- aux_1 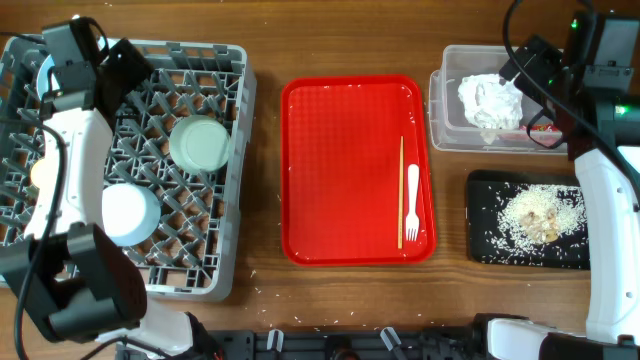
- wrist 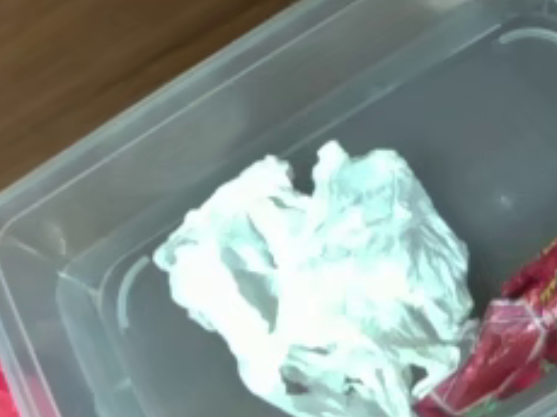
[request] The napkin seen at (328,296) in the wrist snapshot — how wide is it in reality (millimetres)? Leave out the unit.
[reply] 121
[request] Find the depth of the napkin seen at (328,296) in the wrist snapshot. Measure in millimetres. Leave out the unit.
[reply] 357
